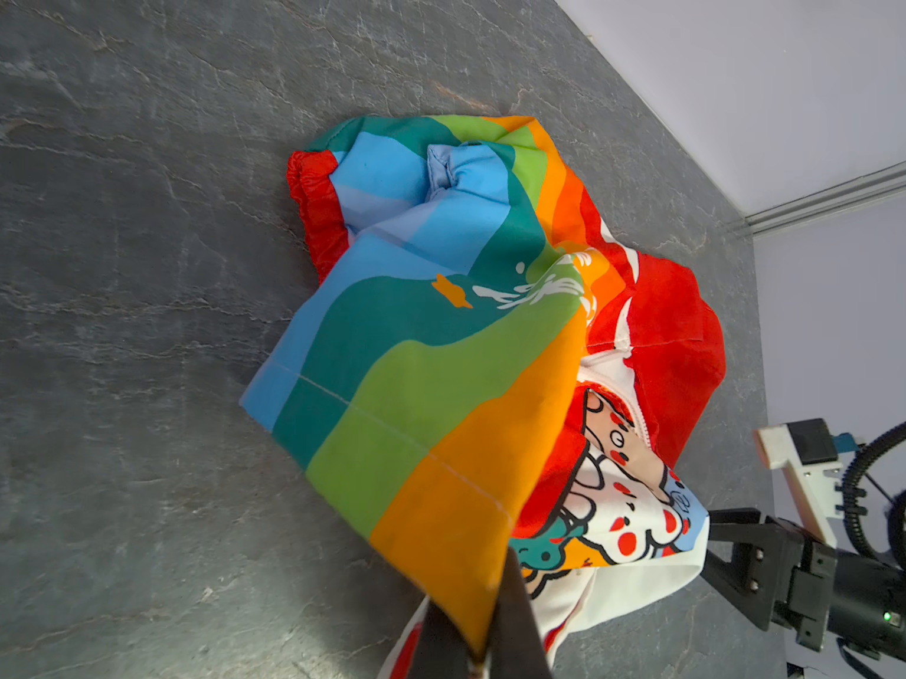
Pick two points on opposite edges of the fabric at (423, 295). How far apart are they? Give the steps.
Real size ≈ 27.1 cm
Opposite edges: (292, 157), (666, 552)
Size in the image = sqrt((666 - 292)^2 + (552 - 157)^2) = 544 px
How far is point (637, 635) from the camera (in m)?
0.365
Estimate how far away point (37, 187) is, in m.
0.158
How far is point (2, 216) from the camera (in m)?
0.151
